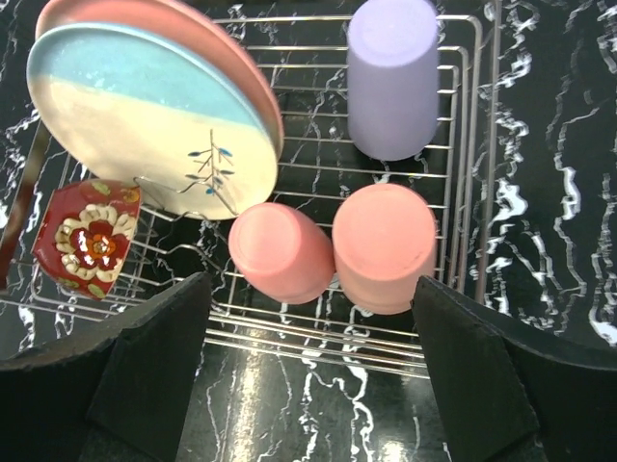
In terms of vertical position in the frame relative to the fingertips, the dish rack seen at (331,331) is further down.
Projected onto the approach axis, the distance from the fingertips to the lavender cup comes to 16.9 cm.
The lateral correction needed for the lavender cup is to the right.
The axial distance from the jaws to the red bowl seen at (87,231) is 11.7 cm.
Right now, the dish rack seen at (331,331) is 23.3 cm from the gripper tips.
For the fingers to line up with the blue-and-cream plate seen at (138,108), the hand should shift 13.5 cm to the left.
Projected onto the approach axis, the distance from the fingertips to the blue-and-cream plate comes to 18.6 cm.
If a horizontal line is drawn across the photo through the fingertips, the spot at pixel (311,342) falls below it.
